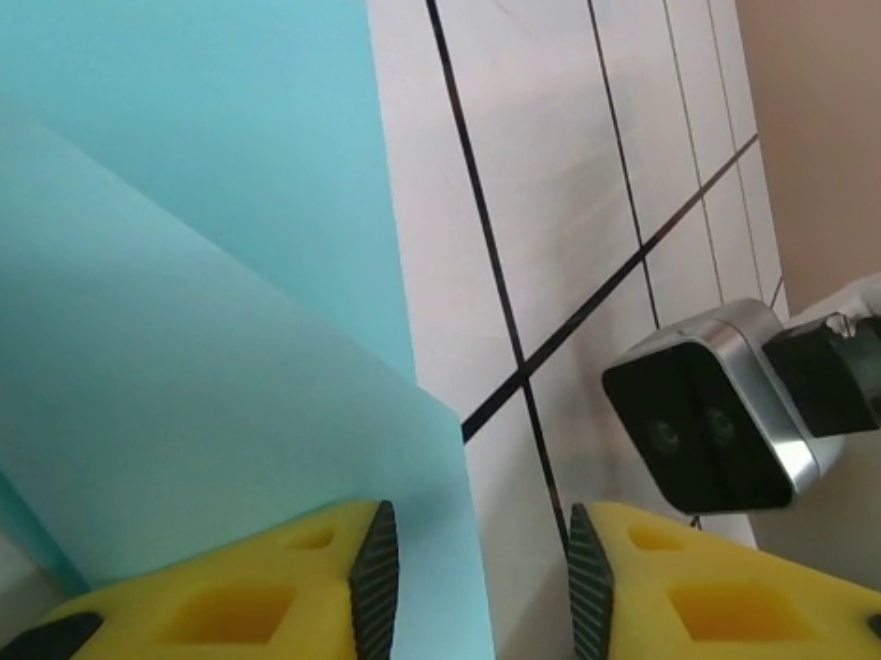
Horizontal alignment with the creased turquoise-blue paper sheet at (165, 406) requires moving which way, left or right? Left.
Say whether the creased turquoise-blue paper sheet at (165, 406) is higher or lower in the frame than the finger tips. Higher.
